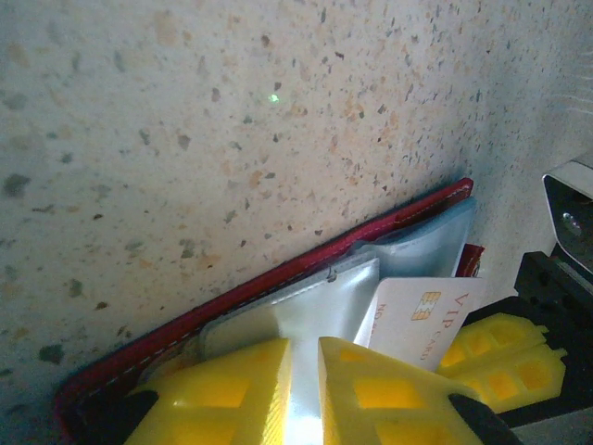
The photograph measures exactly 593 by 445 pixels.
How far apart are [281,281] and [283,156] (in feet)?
0.105

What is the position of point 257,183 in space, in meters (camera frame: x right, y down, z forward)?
(-0.008, -0.008, 0.076)

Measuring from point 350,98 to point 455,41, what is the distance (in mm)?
53

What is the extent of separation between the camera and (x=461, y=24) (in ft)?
0.367

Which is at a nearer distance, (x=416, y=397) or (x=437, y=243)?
(x=416, y=397)

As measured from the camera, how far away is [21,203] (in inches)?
1.87

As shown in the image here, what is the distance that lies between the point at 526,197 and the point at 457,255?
7.32 inches

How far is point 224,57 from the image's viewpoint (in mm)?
60

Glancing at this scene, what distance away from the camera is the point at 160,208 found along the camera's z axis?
6.2cm

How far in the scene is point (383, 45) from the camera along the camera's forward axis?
0.088 meters

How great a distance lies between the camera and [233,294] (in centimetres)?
8.2

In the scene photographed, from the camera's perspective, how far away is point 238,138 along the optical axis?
6.8cm

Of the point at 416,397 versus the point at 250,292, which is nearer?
the point at 416,397

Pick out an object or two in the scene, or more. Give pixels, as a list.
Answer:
- clear inner sleeve [314,306]

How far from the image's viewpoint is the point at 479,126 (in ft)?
0.507

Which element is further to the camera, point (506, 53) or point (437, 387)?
point (506, 53)

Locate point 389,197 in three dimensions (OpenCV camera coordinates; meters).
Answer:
(0.031, -0.008, 0.120)
